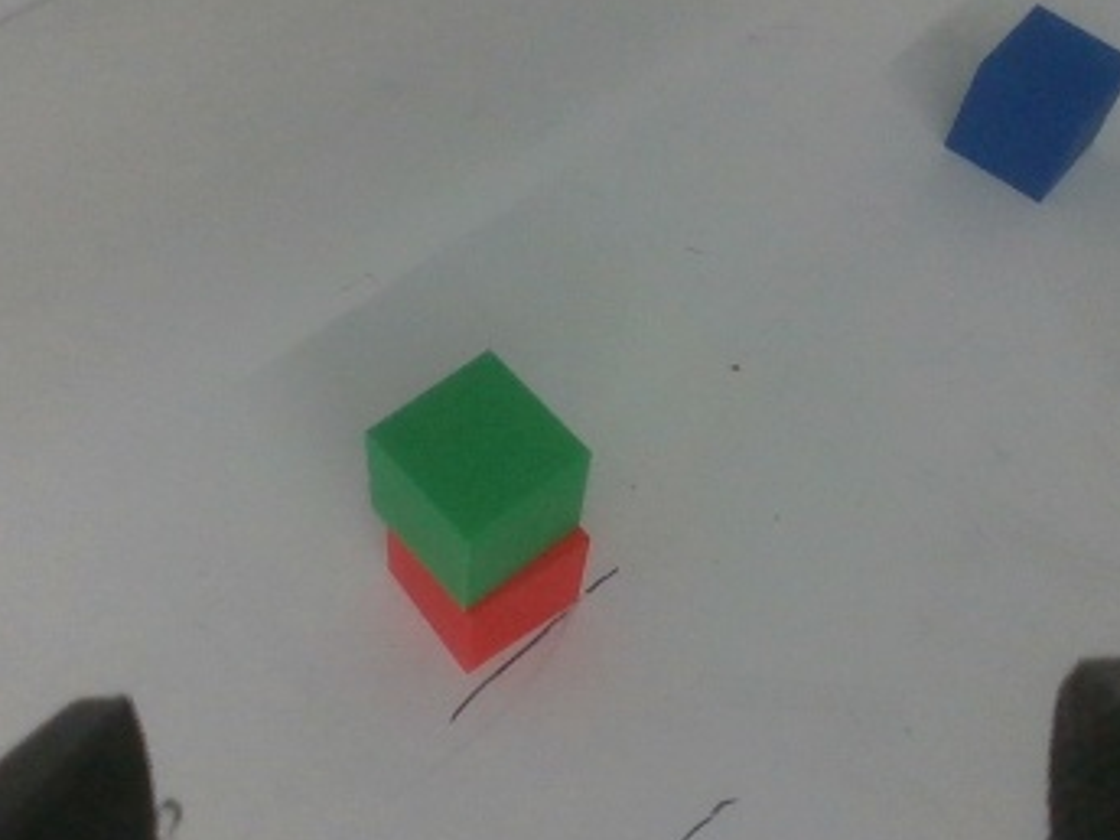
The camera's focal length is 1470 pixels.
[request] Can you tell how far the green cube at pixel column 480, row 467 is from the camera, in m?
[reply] About 0.43 m.
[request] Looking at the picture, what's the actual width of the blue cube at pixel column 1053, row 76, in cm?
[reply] About 6 cm.
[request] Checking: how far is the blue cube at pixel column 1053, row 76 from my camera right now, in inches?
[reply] About 24 in.
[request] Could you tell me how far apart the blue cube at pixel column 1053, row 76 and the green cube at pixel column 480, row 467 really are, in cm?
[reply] About 33 cm.
